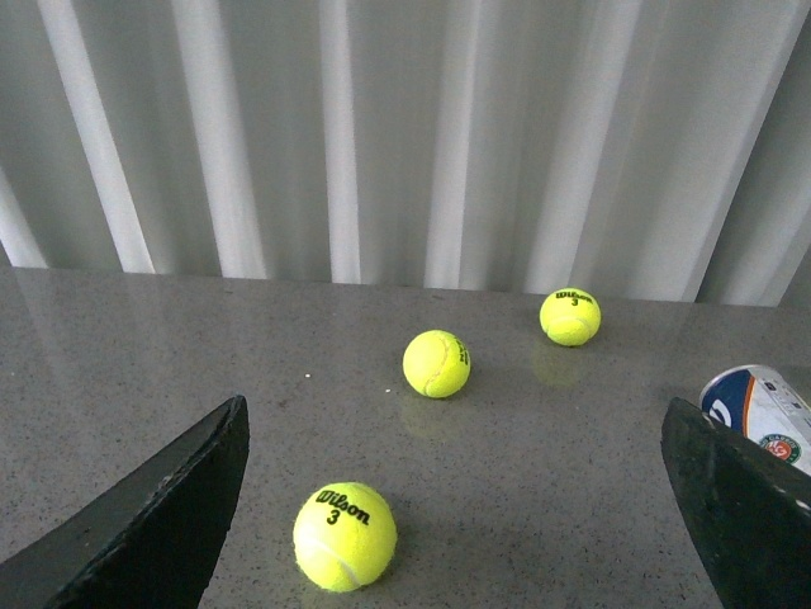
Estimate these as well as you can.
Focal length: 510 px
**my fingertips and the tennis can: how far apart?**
About 0.395 m

